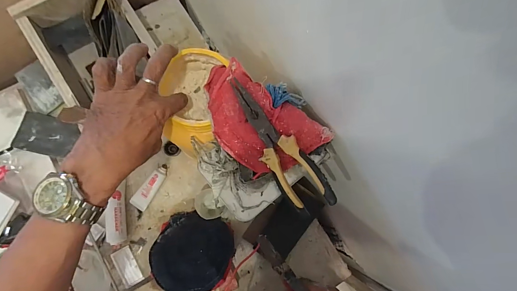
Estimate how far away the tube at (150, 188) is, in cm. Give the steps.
Endpoints: (166, 166), (134, 206)
Real size ≈ 10.7 cm
Apparent size = √((166 - 134)² + (206 - 166)²) = 51 px
Focal length ≈ 260 px
Depth = focal length × real size / apparent size = 260 × 10.7 / 51 = 54.5 cm
